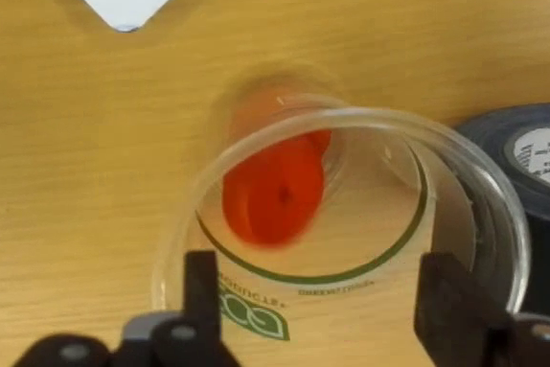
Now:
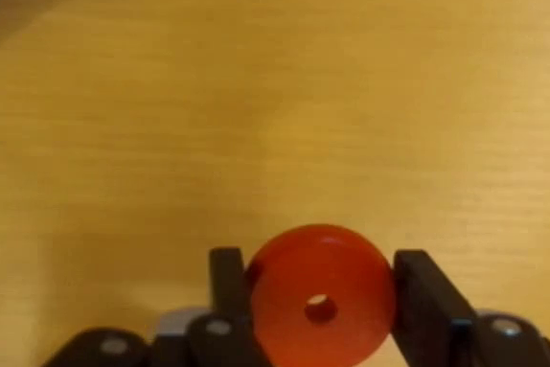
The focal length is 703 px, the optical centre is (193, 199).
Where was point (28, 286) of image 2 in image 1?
[420, 51]
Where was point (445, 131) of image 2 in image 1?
out of view
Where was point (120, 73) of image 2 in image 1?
out of view
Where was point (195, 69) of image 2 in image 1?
out of view
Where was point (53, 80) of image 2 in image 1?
out of view
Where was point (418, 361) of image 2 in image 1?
on the gripper
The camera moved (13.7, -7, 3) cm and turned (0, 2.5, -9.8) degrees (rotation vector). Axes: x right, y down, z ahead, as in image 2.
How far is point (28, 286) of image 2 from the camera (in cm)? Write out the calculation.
In image 1: (420, 51)
Lens distortion: small
With the camera's turn undone = (420, 51) rotated by (0, -2.5, 9.8) degrees = (408, 91)
Disparity in x = 408 - 28 = 380 px
Pixels from centre = 408 - 193 = 215 px
Depth = (focal length × move right - pixels from centre × move ahead) / disparity = (703 × 13.7 - 215 × 3) / 380 = (9631.1 - 645) / 380 = 8986.1 / 380 = 23.6 cm
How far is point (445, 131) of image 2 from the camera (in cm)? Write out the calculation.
In image 1: out of view, so can't triangulate
Depth by eye ≈ 21.3 cm
